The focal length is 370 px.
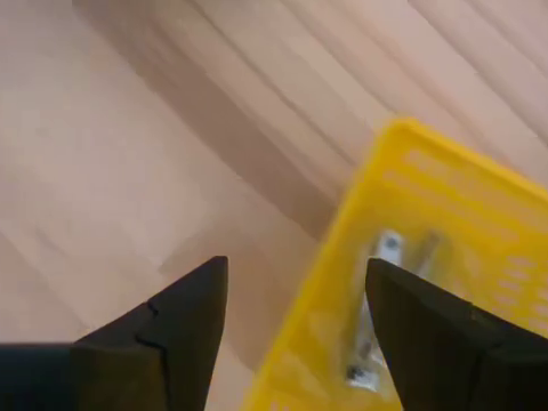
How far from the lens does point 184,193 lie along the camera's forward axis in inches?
7.90

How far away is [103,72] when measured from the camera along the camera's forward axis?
20.4 centimetres

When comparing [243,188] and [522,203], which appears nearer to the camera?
[522,203]

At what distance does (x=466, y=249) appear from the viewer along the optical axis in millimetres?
202

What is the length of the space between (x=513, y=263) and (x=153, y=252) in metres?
0.187

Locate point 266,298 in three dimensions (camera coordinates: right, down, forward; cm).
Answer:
(-0.4, 5.0, 19.8)

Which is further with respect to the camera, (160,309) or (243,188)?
(243,188)

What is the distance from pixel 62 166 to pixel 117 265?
0.062 metres

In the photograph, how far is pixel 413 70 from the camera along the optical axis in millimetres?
214

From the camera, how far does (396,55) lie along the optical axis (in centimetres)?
21.4

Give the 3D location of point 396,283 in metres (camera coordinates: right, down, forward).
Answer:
(0.028, 0.018, 0.086)

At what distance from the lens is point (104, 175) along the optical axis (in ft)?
0.653

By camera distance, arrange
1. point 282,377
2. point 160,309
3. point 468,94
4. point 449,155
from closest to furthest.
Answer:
point 160,309
point 449,155
point 282,377
point 468,94

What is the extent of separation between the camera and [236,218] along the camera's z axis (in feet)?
0.659

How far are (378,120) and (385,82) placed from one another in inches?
0.89

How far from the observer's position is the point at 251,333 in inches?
7.72

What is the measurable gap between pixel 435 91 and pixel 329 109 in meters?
0.063
